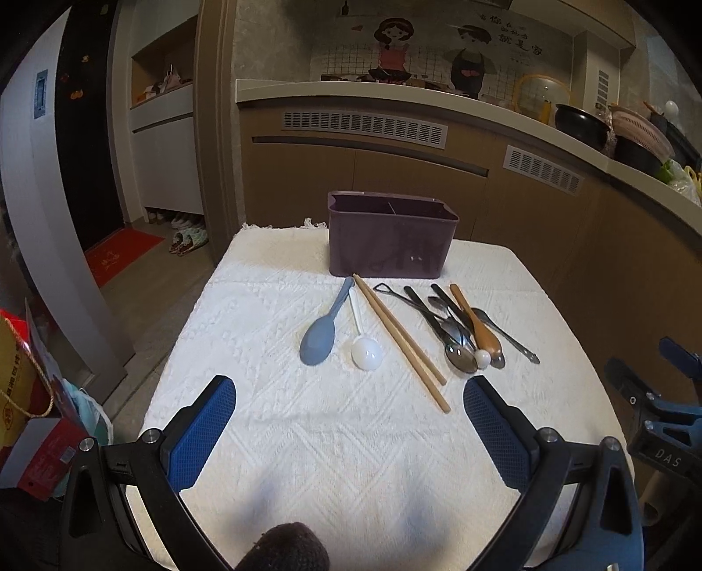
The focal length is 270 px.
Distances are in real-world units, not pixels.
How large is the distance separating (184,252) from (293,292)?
1.34 meters

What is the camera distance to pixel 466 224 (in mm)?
829

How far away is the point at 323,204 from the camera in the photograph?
98.1 centimetres

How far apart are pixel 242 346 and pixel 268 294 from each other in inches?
3.75

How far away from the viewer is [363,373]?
0.910 ft

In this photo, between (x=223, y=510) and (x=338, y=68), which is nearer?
(x=223, y=510)

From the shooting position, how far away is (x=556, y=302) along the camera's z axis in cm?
80.6

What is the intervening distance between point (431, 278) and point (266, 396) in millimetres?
300

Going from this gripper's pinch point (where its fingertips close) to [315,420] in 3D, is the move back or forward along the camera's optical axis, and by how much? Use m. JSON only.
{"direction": "forward", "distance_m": 0.101}

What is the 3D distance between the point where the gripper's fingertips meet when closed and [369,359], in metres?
0.17

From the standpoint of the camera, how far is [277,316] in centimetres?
33.2

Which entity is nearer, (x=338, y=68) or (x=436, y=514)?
(x=436, y=514)

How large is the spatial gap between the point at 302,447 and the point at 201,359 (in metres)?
0.15

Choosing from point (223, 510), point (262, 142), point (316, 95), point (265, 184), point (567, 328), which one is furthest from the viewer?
point (265, 184)

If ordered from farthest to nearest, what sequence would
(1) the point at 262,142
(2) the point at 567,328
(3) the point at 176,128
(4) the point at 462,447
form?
(3) the point at 176,128, (1) the point at 262,142, (2) the point at 567,328, (4) the point at 462,447

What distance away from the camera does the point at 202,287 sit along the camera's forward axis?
1135mm

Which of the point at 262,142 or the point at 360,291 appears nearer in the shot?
the point at 360,291

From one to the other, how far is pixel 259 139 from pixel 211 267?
69.3 cm

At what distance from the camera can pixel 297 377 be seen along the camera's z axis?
0.874ft

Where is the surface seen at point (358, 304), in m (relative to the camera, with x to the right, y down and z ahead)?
(0.011, 0.008, 0.357)

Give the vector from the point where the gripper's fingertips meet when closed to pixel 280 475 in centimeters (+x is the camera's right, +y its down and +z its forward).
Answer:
(-5.8, 11.4, 5.6)

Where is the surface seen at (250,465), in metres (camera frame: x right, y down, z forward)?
(-0.085, 0.143, 0.189)

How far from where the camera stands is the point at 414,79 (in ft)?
3.23

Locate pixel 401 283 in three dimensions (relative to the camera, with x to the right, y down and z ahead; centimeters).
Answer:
(7.8, -2.2, 40.2)

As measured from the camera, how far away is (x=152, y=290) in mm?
1095

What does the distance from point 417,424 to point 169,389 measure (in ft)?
0.85

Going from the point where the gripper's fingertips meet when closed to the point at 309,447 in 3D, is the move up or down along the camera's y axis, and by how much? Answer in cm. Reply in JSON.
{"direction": "down", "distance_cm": 9.5}
